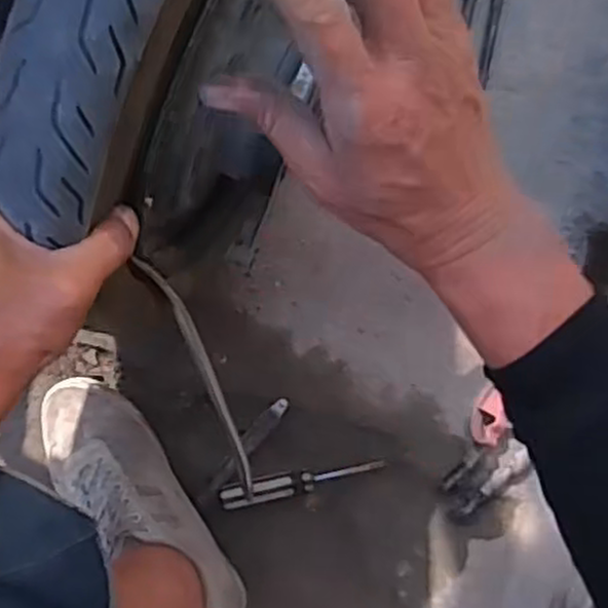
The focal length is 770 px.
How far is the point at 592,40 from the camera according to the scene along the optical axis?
73.6cm

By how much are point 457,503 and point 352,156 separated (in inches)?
20.03

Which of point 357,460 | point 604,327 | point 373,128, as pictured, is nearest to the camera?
point 373,128

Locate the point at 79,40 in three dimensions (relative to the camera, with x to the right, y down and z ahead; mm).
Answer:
(-92, -109, 323)

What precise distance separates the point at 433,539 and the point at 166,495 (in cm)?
25.6

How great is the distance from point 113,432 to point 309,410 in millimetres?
182

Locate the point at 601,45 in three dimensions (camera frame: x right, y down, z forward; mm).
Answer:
(294, -255, 734)

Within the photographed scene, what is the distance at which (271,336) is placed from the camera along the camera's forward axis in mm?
746

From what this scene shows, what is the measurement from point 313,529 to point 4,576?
1.020 feet

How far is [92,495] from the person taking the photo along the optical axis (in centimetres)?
71.3

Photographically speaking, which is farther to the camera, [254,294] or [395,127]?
[254,294]

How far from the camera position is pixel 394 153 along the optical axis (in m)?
0.294

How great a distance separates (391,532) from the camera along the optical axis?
2.402 feet

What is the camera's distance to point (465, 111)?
0.310 meters

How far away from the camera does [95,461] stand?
716 mm

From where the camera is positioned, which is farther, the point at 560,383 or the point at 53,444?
the point at 53,444

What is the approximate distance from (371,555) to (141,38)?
551 millimetres

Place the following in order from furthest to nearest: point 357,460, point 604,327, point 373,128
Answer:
point 357,460, point 604,327, point 373,128

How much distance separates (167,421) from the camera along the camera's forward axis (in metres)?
0.753

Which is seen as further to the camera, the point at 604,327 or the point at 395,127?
the point at 604,327

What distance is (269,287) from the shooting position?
2.448 feet

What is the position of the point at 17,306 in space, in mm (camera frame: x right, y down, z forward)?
(-134, 1, 374)

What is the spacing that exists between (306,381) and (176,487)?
0.155 meters
